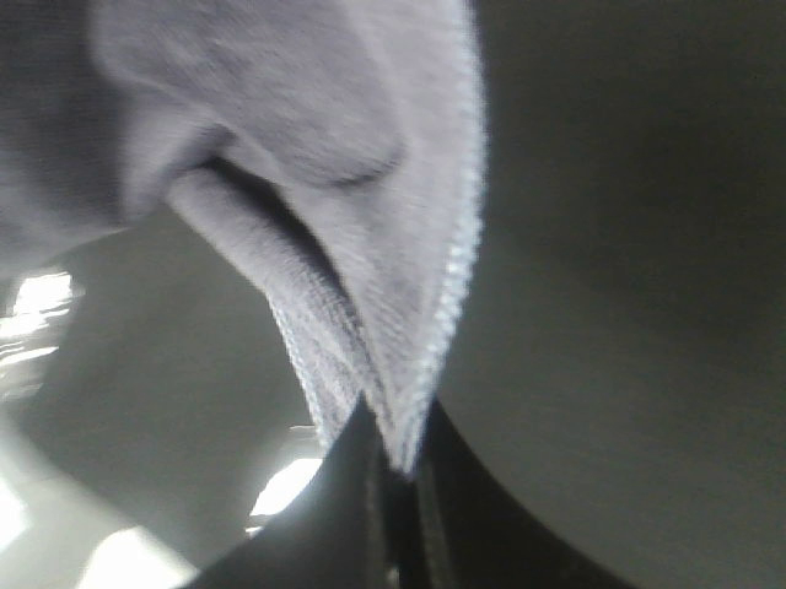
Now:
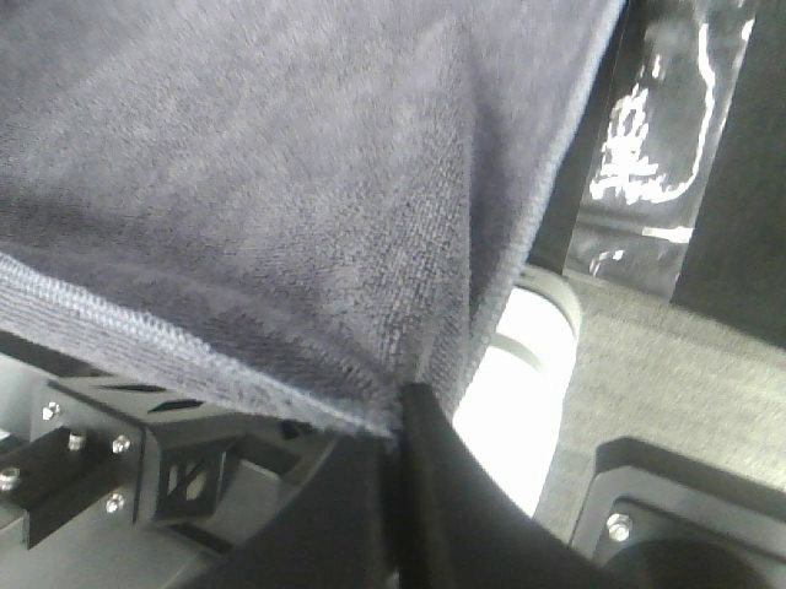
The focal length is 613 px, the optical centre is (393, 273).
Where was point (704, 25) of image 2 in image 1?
out of view
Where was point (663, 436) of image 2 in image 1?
out of view
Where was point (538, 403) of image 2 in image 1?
out of view
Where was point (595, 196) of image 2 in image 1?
out of view
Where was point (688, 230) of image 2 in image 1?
out of view
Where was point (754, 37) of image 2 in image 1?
out of view
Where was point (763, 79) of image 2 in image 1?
out of view
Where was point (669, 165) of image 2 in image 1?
out of view
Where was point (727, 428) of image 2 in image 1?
out of view
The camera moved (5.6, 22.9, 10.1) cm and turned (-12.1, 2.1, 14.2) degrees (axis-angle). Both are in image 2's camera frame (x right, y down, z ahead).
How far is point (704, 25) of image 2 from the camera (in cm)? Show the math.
In image 1: out of view, so can't triangulate
Depth by eye ≈ 23.0 cm
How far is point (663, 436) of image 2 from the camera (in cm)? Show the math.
In image 1: out of view, so can't triangulate
Depth by eye ≈ 105.3 cm
